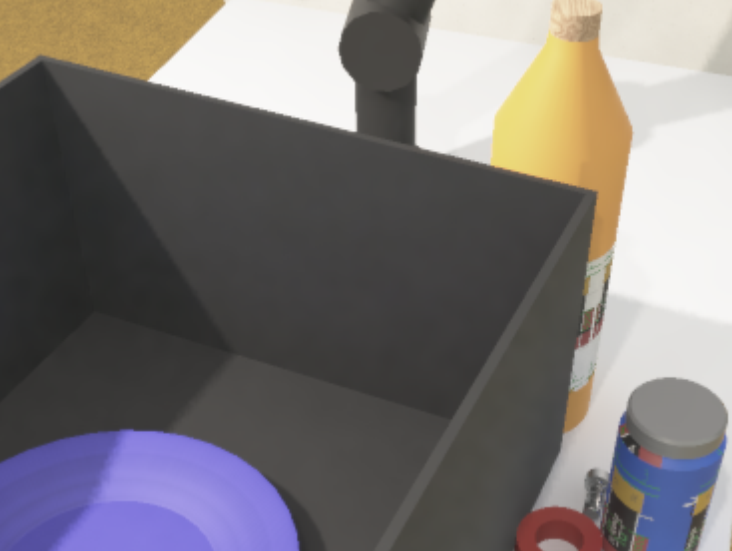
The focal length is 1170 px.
Compare pixel 599,440 with the jar at 663,476: which one is closer to the camera?
A: pixel 599,440
B: the jar at 663,476
B
the depth at pixel 537,526?
A: 50.8 centimeters
B: 75.6 centimeters
B
what is distance of pixel 665,410 to the camera
A: 135.4 centimeters
B: 68.9 centimeters
C: 35.1 centimeters
D: 17.8 centimeters
B
From where this photo was taken, how far away is pixel 703,394?
A: 19.4 centimeters
B: 36.8 centimeters
C: 70.0 centimeters
C
So is pixel 264,508 further from the camera than 48 centimeters, would you say?
A: No
B: Yes
B
Depth reading at pixel 459,356?
A: 337.5 centimeters
B: 82.4 centimeters
C: 166.7 centimeters
D: 40.7 centimeters
B
What's the depth to pixel 613,338?
A: 21.6 centimeters
B: 45.1 centimeters
C: 94.2 centimeters
D: 10.3 centimeters
C
